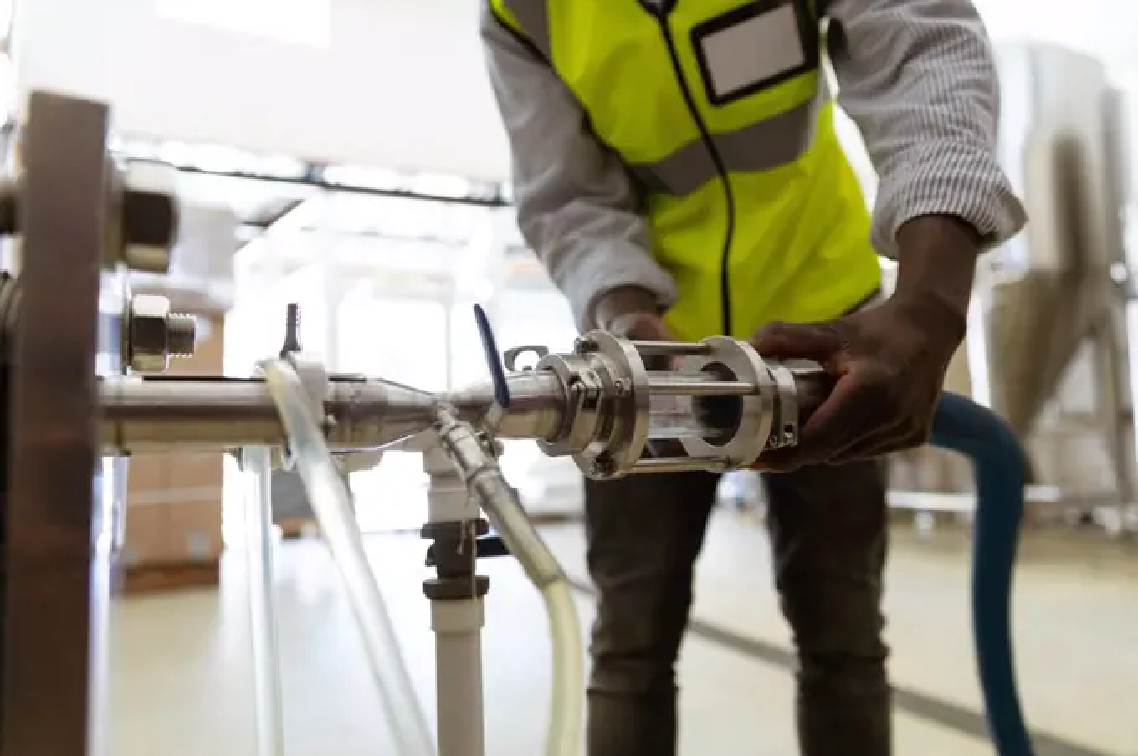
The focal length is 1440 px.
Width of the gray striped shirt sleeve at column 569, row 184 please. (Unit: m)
~0.129 m.
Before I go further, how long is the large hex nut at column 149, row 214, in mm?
~63 mm.
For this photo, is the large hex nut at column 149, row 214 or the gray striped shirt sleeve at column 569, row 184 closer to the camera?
The large hex nut.
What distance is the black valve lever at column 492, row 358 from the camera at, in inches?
~41.3 in.
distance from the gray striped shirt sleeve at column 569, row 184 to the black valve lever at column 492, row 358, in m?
~0.713 m.
